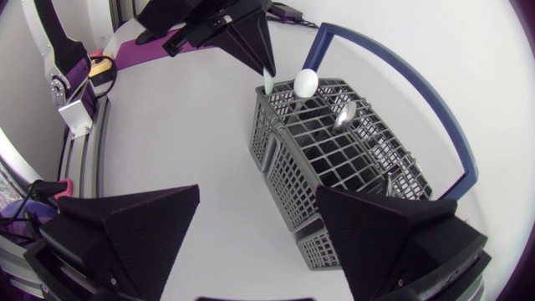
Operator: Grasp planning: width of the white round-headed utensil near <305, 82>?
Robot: About 0.028 m.
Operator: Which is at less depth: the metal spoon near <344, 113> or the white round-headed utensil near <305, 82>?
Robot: The metal spoon.
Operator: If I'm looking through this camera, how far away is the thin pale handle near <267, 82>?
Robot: About 0.199 m.
